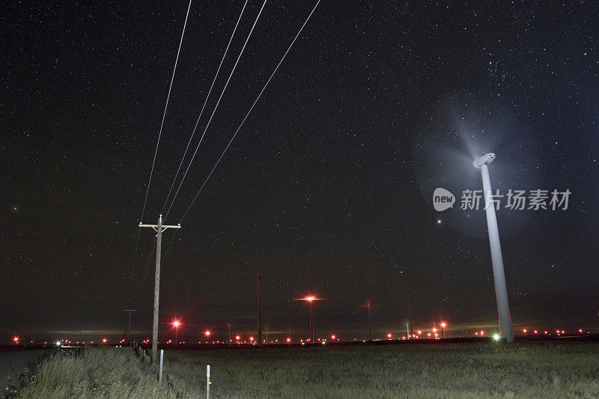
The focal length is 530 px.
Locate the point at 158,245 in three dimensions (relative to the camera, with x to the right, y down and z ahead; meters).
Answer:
(-7.79, 2.56, 29.28)

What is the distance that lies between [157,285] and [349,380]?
12004 millimetres

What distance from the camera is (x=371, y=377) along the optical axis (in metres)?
23.5

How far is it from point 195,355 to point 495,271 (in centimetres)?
2613

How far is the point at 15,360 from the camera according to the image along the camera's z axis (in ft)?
96.4

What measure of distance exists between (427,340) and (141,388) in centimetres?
4962

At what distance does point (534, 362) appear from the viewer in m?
25.5

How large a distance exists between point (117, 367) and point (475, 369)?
15671 millimetres

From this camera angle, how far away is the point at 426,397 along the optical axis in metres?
16.7

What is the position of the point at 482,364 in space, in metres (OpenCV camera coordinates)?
(9.18, 8.26, 26.58)

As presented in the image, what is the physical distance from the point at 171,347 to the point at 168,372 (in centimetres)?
5478

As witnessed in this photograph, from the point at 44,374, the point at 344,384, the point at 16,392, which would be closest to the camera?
the point at 16,392

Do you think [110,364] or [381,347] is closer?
[110,364]

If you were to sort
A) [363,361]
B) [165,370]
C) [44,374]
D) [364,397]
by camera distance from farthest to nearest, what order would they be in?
[363,361] → [165,370] → [364,397] → [44,374]

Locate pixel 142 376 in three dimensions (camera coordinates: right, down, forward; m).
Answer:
(-5.57, 6.27, 18.83)

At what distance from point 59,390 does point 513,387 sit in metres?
14.9

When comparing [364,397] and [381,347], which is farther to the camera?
[381,347]

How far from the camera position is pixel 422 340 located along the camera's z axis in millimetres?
60000

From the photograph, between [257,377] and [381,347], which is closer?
[257,377]

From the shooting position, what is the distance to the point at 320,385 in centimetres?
2100

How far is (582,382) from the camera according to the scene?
18.6 metres

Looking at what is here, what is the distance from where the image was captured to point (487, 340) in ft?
154

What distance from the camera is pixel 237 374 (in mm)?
26234
